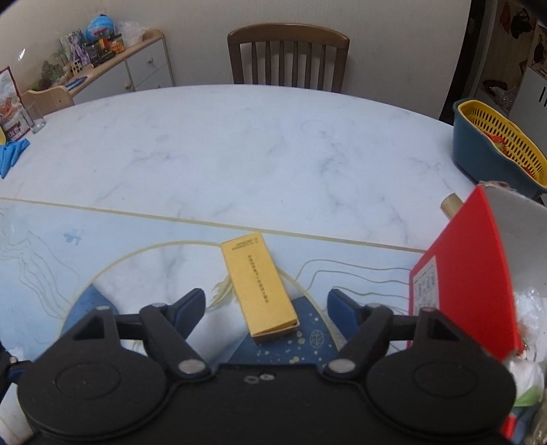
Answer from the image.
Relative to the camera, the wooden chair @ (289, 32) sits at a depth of 72.3 cm.
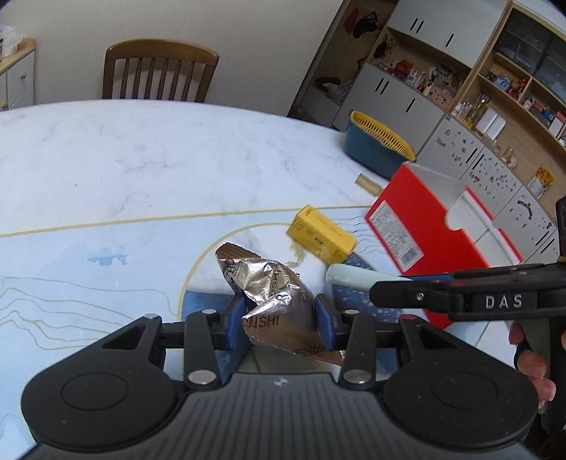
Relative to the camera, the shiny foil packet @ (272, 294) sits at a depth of 14.2 cm.
